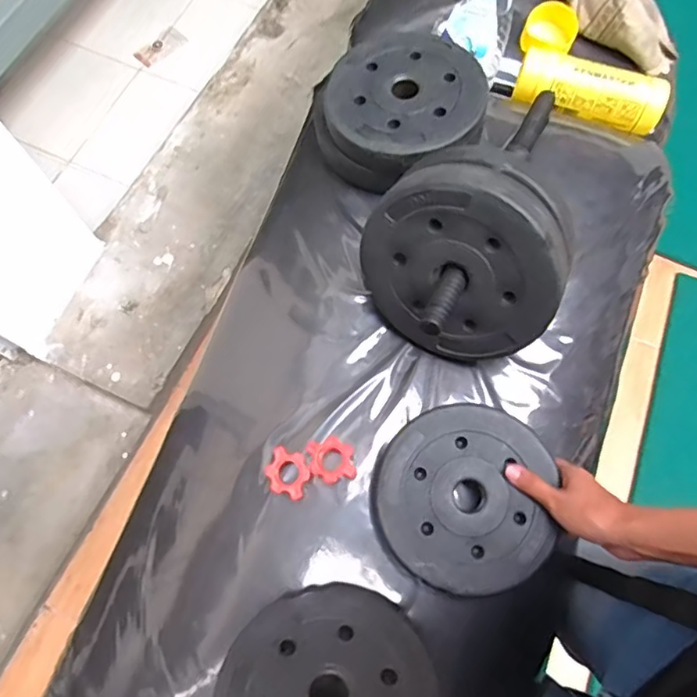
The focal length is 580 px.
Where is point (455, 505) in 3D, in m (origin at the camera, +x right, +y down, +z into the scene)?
(0.099, 0.145, 0.536)

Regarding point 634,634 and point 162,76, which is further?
point 162,76

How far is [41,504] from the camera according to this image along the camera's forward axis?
3.741ft

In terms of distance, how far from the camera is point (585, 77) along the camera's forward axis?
0.701 meters

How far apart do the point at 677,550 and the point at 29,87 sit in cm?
204.6

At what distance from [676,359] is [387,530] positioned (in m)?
1.029

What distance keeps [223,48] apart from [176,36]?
0.487ft

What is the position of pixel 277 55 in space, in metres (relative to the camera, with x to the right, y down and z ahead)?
(-0.186, -0.765, 1.516)

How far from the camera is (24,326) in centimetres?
117.9

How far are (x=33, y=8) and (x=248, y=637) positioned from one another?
79.15 inches

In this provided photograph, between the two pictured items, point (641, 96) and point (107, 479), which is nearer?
point (641, 96)

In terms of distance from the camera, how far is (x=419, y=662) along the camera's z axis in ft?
1.576

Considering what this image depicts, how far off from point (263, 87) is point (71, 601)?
1.247 m

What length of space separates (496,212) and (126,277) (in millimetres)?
1016

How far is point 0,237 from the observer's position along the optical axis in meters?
1.069

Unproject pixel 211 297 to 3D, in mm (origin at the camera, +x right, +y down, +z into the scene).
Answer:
(-294, -110, 1255)

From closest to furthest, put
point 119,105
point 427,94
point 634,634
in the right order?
1. point 634,634
2. point 427,94
3. point 119,105

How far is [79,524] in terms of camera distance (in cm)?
115.1

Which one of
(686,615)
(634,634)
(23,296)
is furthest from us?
(23,296)

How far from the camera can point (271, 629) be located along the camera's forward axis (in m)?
0.493

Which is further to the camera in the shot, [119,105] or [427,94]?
[119,105]

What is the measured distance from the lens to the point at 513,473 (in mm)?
530

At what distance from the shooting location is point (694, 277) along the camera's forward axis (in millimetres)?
1317
